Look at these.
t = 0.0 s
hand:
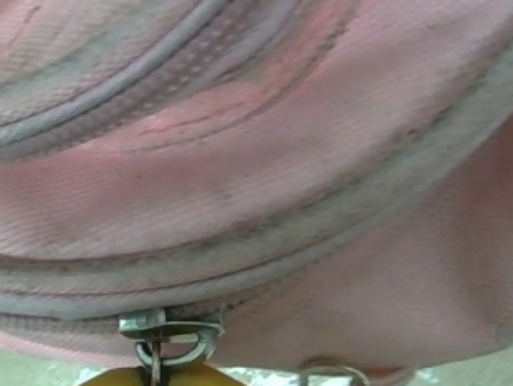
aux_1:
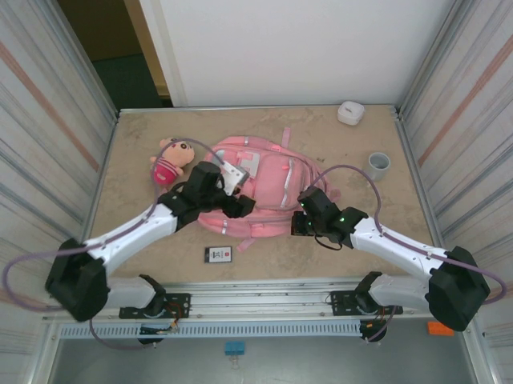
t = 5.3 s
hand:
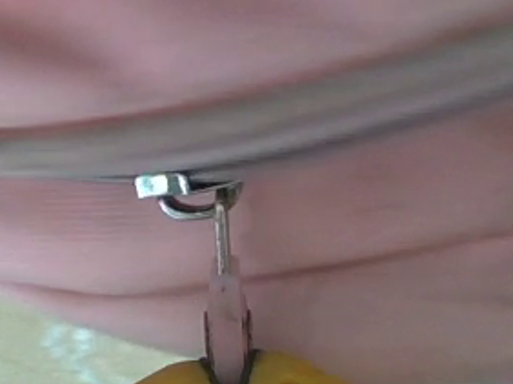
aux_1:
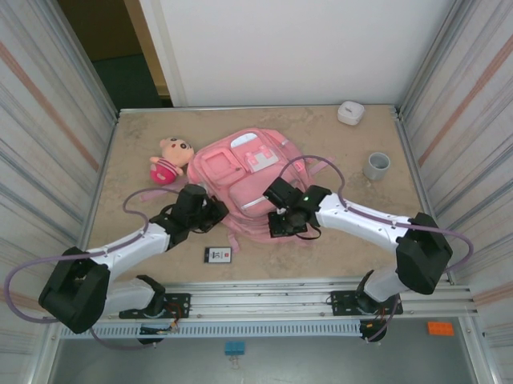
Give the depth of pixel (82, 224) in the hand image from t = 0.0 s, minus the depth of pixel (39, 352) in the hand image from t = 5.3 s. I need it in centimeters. -12 centimetres
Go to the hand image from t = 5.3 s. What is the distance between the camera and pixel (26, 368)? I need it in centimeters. roughly 21 centimetres
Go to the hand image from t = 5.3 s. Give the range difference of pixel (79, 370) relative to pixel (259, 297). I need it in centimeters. roughly 7 centimetres
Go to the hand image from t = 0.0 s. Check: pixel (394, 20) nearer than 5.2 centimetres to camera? nope
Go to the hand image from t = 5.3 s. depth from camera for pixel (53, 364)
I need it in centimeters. roughly 21 centimetres
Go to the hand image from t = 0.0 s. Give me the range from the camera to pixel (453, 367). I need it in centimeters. roughly 16 centimetres
